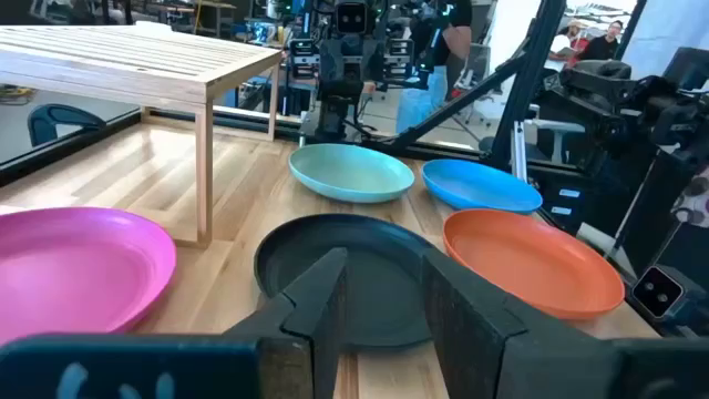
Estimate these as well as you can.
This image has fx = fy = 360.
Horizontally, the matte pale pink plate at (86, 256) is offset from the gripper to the left.
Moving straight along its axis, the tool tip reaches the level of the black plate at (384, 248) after 27.4cm.
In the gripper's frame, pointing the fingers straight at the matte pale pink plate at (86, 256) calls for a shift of 25.7cm left and 10.1cm down.
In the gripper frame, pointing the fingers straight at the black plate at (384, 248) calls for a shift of 2.1cm right and 13.5cm down.
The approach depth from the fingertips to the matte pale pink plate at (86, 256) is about 19.0cm.
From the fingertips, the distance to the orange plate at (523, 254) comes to 40.5cm.
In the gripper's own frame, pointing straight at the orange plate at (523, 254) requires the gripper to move down.
